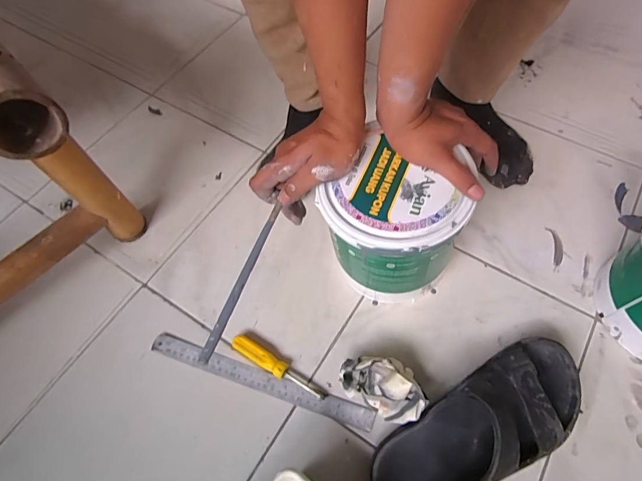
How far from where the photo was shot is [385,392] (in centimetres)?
45.5

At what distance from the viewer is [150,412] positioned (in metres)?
0.57

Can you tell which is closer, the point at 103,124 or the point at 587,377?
the point at 587,377

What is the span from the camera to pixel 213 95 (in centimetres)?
81.1

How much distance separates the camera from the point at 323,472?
48.0 cm

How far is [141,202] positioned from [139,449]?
384 millimetres

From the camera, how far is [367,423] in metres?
0.49

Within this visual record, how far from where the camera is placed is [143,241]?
2.206 ft

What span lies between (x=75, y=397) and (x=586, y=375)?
69.1 cm

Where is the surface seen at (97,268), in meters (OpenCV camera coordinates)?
(-0.359, 0.044, 0.676)

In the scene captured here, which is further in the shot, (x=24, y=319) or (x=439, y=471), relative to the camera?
(x=24, y=319)

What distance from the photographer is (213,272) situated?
627 millimetres

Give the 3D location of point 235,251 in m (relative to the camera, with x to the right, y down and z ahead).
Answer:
(-0.133, 0.017, 0.640)

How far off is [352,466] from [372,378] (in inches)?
4.40

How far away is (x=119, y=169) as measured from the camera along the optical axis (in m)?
0.74

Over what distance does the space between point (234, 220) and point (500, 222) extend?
0.44 meters

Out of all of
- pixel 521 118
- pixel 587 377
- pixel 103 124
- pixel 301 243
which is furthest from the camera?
pixel 103 124

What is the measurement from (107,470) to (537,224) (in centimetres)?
70.2

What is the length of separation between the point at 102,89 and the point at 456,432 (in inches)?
36.43

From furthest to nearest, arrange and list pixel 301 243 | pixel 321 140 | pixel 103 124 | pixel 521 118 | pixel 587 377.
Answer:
pixel 103 124
pixel 521 118
pixel 301 243
pixel 587 377
pixel 321 140

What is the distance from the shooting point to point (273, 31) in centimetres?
52.8

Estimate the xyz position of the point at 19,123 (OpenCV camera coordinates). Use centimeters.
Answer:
(-29.5, -11.7, 41.5)
